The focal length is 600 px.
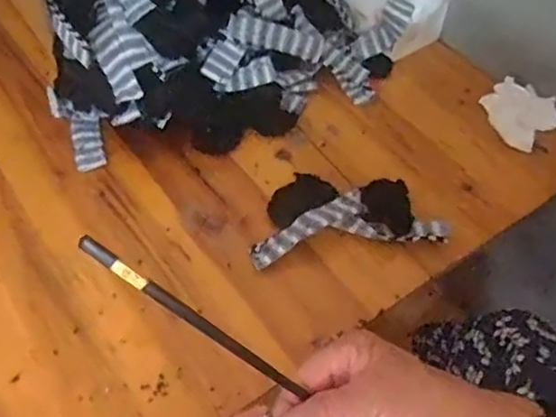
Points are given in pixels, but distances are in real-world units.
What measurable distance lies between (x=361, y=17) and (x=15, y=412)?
0.62 m

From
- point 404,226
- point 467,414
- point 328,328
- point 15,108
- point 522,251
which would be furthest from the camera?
point 522,251

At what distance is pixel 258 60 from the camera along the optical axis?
0.73 m

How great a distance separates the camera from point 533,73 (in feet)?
2.38

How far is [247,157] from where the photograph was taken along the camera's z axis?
0.69 metres

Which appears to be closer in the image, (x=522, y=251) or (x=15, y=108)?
(x=15, y=108)

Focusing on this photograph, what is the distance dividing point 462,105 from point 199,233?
36.6 centimetres

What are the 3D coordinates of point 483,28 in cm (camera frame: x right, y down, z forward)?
(24.8, -21.8, 74.4)

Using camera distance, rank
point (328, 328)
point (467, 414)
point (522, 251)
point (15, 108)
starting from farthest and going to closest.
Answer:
point (522, 251) → point (15, 108) → point (328, 328) → point (467, 414)

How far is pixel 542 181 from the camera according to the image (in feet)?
2.23

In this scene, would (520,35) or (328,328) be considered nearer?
(328,328)

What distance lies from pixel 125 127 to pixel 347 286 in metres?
0.32

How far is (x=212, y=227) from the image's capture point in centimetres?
63.8

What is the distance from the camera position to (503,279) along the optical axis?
2.975ft

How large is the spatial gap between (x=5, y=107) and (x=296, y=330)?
449mm

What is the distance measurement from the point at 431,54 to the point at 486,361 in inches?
16.26

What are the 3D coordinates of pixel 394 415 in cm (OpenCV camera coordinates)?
(6.3, 11.2, 33.1)

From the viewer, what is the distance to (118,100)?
2.105ft

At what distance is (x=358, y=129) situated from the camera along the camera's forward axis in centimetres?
73.5

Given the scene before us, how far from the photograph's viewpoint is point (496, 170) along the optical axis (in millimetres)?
691

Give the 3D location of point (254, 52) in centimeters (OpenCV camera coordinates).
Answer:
(-2.9, -18.7, 72.5)

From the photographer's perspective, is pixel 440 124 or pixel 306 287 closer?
pixel 306 287

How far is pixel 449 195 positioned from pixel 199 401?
34.4 cm
